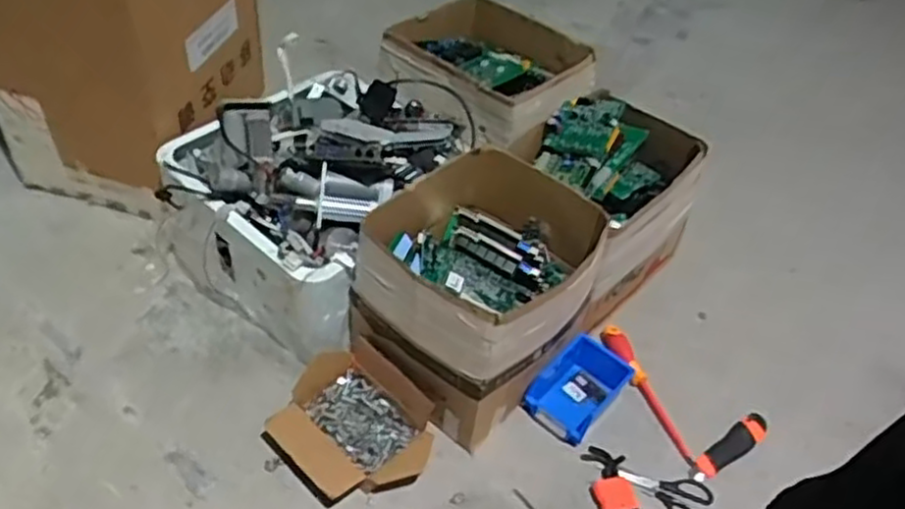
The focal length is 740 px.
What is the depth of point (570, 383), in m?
1.06
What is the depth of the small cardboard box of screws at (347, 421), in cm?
99.6
